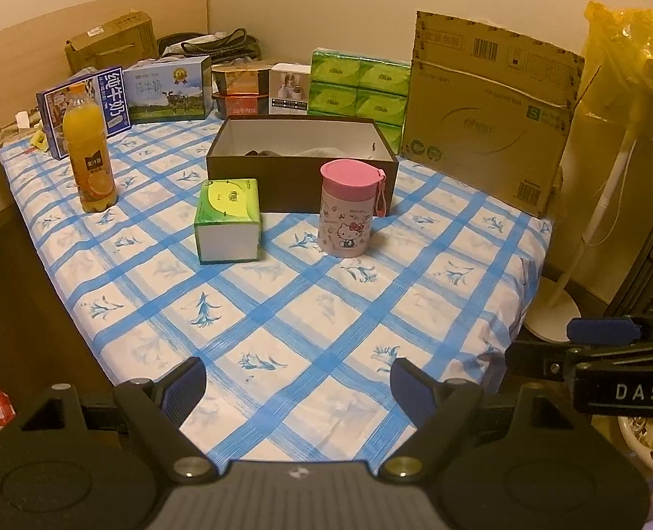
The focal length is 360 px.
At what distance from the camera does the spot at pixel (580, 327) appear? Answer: 8.1 in
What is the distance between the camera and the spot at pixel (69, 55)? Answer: 44.9 in
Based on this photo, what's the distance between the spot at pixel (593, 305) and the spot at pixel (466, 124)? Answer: 39.7 in
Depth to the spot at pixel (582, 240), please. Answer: 37.7 in
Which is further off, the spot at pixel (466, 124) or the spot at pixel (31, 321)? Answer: The spot at pixel (31, 321)
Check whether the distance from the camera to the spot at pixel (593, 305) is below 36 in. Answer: No
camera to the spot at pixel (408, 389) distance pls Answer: 4.8 in
